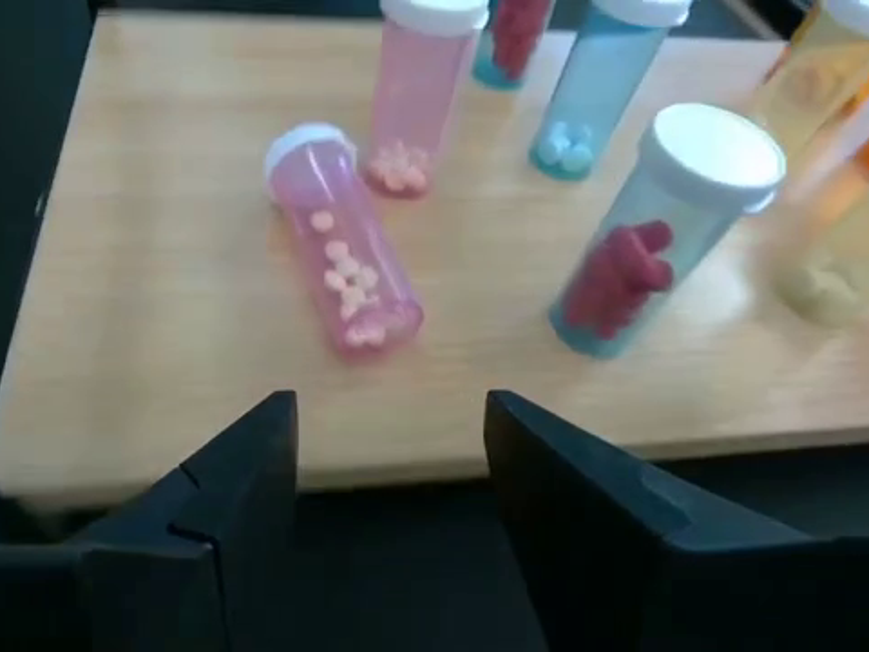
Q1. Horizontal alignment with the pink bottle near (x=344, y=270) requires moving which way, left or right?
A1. left

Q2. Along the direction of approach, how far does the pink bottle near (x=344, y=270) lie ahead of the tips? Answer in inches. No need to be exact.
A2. approximately 3 in

